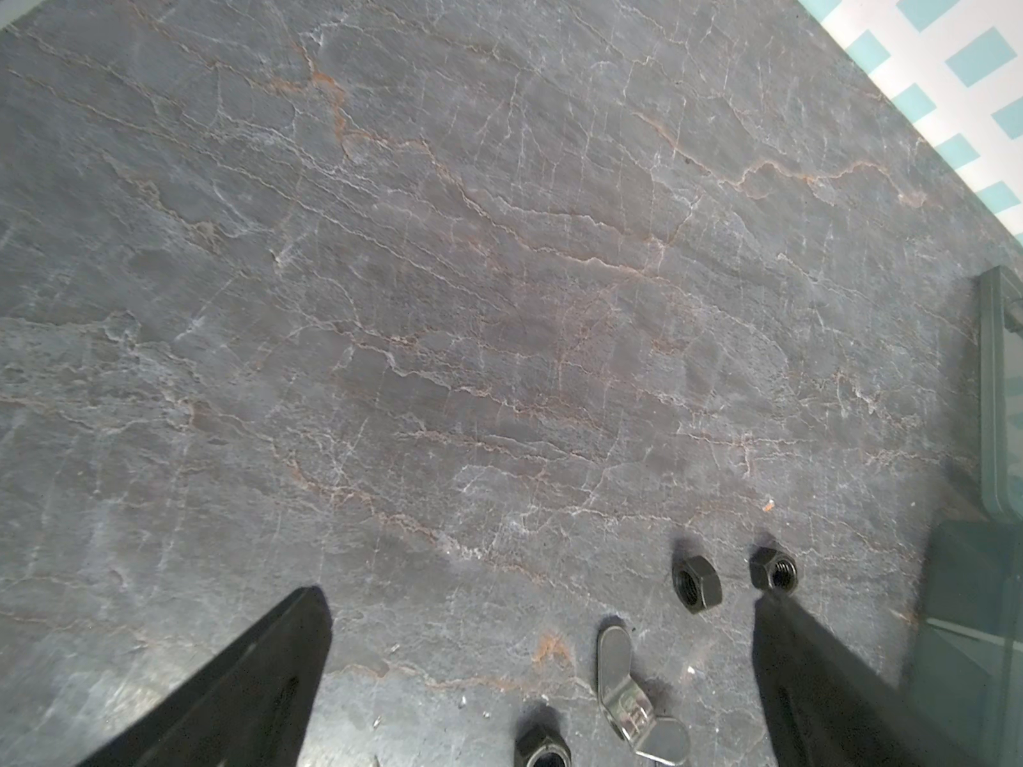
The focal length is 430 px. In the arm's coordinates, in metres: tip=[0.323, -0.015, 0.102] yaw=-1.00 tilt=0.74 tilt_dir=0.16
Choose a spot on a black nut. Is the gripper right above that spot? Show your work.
Black nut: pixel (695, 579)
Spot straight below the gripper: (453, 545)
Offset right in the image ~ 0.109 m
Offset up in the image ~ -0.018 m
Image right, in the arm's axes = (cos(yaw), sin(yaw)) = (cos(-1.00), sin(-1.00)) = (0.540, -0.841)
Image up, in the arm's axes = (-sin(yaw), cos(yaw)) = (0.841, 0.540)
Move = offset right * image right + offset up * image up = 0.109 * (0.540, -0.841) + (-0.018) * (0.841, 0.540) = (0.044, -0.101) m
New position = tip + move = (0.323, -0.015) + (0.044, -0.101) = (0.367, -0.116) m
Distance to move = sqrt(0.044**2 + (-0.101)**2) = 0.110 m
Lined up (within 0.02 m)? 0.110 >= 0.02, so no
